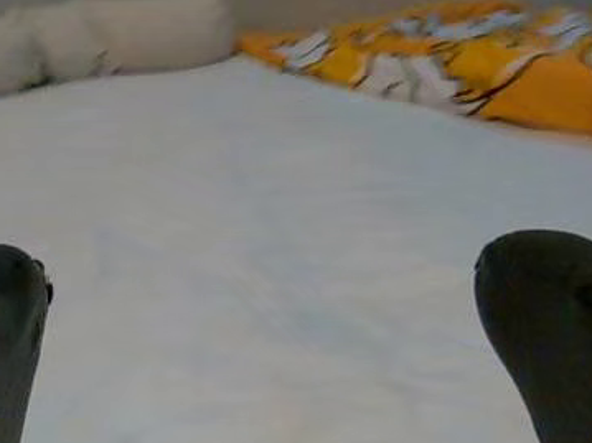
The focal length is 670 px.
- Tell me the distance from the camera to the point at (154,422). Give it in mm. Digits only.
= 351
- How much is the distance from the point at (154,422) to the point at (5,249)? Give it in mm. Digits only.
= 280
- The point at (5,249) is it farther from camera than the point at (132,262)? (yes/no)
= no
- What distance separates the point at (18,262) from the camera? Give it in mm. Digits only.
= 91
